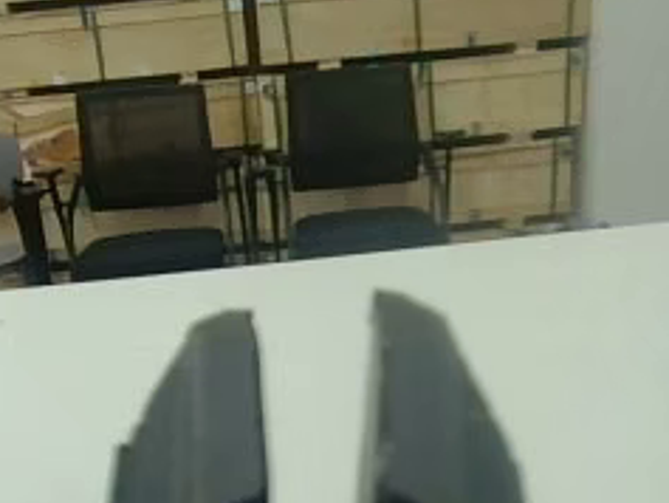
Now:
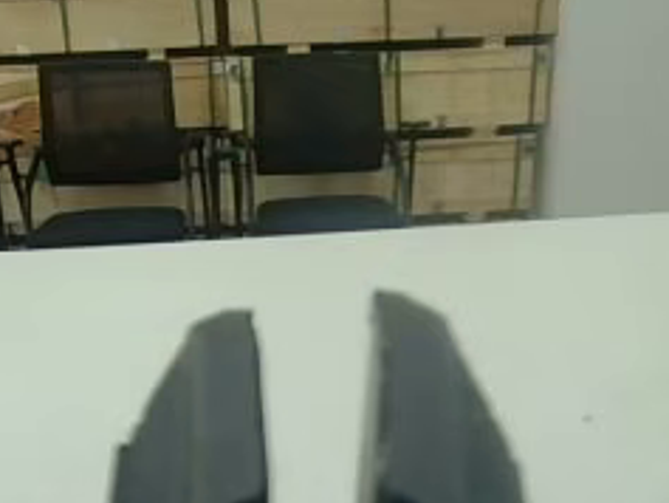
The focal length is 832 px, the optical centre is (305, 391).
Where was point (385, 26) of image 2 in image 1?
[415, 38]
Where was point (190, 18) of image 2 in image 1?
[221, 40]
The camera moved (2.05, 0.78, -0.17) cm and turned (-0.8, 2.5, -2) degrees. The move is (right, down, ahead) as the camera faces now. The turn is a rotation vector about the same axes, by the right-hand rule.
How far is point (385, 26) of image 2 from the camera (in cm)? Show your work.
Match in image 1: (415, 38)
Lens distortion: small
With the camera's turn undone = (415, 38) rotated by (0.8, -2.5, 2) degrees = (391, 30)
Disparity in x = 391 - 385 = 6 px, too small to triangulate
Estimated depth: about 277.4 cm
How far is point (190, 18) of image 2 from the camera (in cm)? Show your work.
Match in image 1: (221, 40)
Lens distortion: small
With the camera's turn undone = (221, 40) rotated by (0.8, -2.5, 2) degrees = (196, 21)
Disparity in x = 196 - 190 = 6 px, too small to triangulate
Estimated depth: about 274.1 cm
